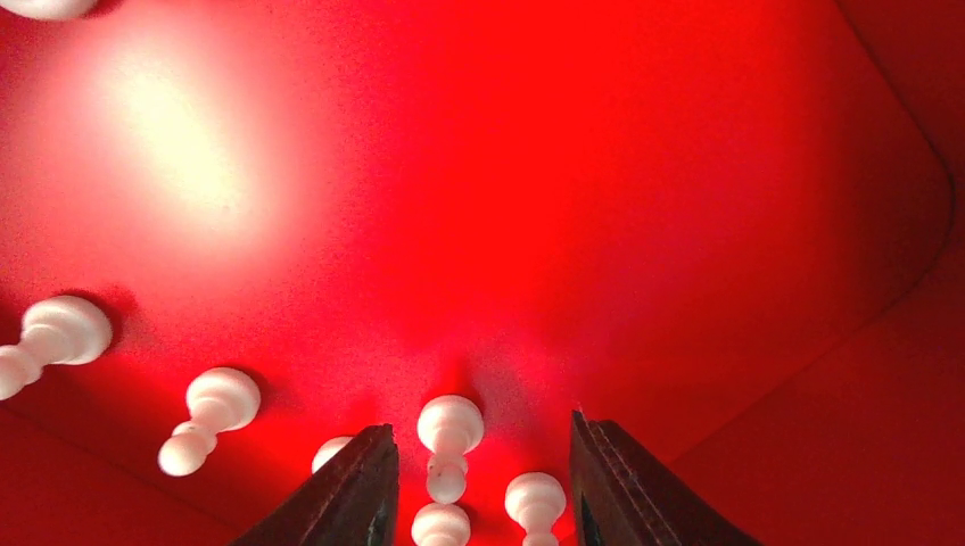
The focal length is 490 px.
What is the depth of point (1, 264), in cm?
10.2
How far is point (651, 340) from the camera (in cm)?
11.1
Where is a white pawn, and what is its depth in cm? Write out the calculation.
Position in the image: (65, 336)
Edge pixels: (31, 306), (56, 363)
Span in pixels = sqrt((56 - 31)^2 + (363 - 306)^2) = 62 px
Physical span: about 1.3 cm
Depth = focal length * physical span / span in pixels = 490 * 1.3 / 62 = 10.3 cm
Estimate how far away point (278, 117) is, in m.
0.090
